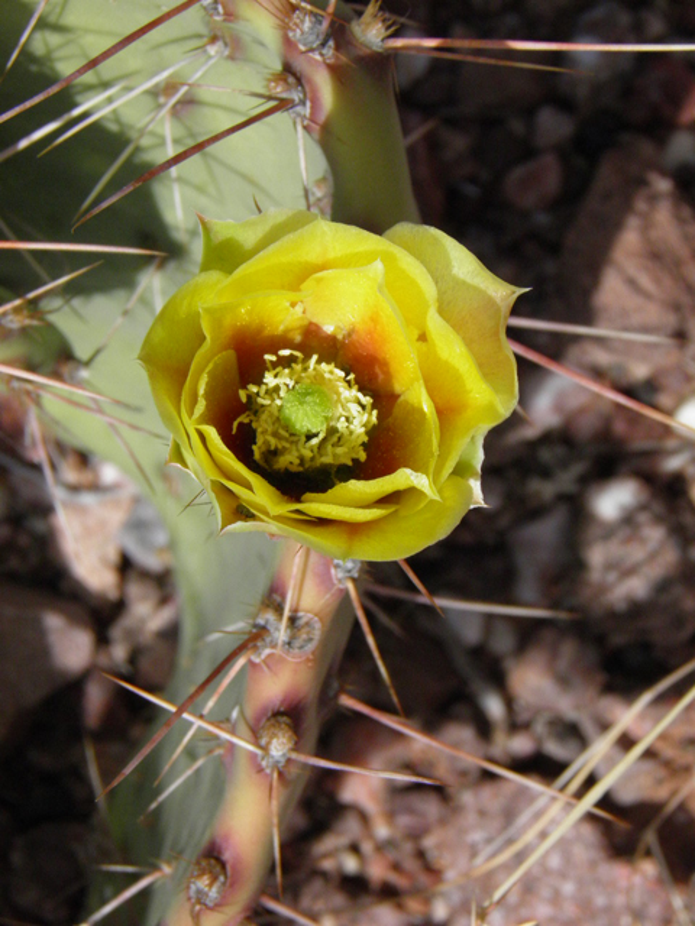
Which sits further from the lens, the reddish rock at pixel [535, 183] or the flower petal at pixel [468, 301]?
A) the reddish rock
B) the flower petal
A
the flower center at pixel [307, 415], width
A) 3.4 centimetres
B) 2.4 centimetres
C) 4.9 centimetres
B
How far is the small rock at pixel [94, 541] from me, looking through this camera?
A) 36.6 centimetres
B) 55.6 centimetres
A
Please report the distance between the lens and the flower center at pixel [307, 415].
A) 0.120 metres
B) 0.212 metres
B
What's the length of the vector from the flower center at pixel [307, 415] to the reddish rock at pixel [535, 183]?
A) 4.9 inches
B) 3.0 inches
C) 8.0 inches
C
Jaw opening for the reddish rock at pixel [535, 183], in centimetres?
1.6 centimetres
